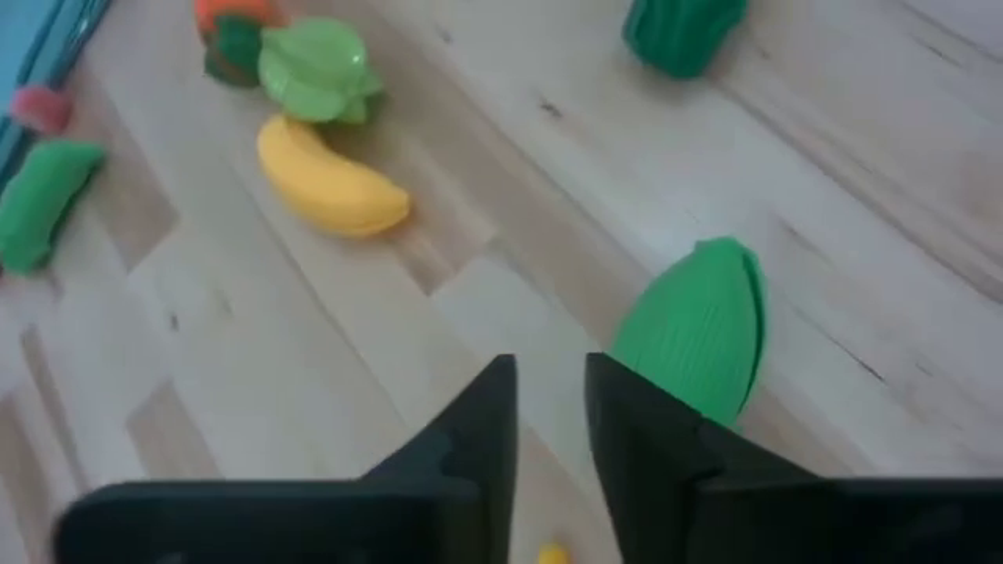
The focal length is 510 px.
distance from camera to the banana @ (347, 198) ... 0.231 metres
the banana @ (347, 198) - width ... 0.034 metres
